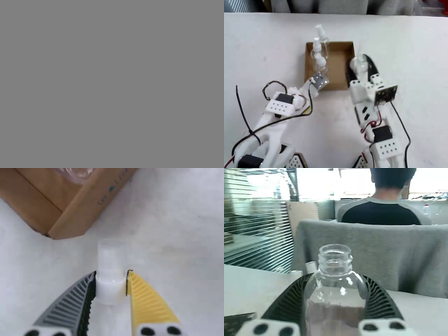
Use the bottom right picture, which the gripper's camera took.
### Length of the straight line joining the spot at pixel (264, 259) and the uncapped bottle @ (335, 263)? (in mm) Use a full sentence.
distance from the spot at pixel (264, 259) to the uncapped bottle @ (335, 263) is roughly 1096 millimetres

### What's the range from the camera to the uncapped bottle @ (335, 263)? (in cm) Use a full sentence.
From where the picture was taken, the uncapped bottle @ (335, 263) is about 10.0 centimetres away.

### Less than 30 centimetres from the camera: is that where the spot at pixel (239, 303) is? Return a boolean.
false

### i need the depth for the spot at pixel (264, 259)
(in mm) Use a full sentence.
Looking through the camera, the spot at pixel (264, 259) is about 1070 millimetres away.

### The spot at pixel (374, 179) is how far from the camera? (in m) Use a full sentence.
The spot at pixel (374, 179) is at a depth of 0.555 metres.

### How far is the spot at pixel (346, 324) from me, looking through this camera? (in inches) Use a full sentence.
The camera sees the spot at pixel (346, 324) at a depth of 3.9 inches.

